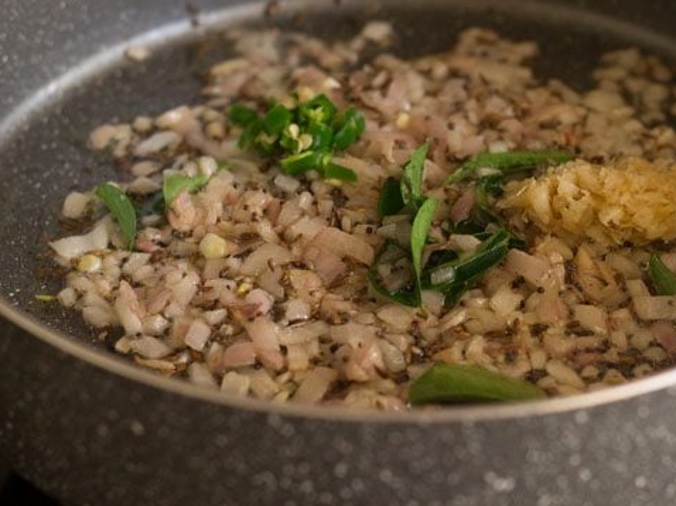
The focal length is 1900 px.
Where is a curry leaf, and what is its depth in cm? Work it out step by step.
Location: (468, 386)
Opposite edges: (412, 385), (543, 392)
Span in the image = sqrt((543 - 412)**2 + (392 - 385)**2) = 131 px
Actual span ~ 3.1 cm
Distance = focal length * actual span / span in the image = 1900 * 3.1 / 131 = 45.0 cm
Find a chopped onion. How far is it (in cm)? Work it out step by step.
Location: (82, 242)
Opposite edges: (57, 252), (106, 232)
Span in the image = sqrt((106 - 57)**2 + (252 - 232)**2) = 53 px
Actual span ~ 1.5 cm
Distance = focal length * actual span / span in the image = 1900 * 1.5 / 53 = 53.8 cm
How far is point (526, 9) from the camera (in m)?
0.621
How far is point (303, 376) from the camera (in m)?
0.473
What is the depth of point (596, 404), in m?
0.394
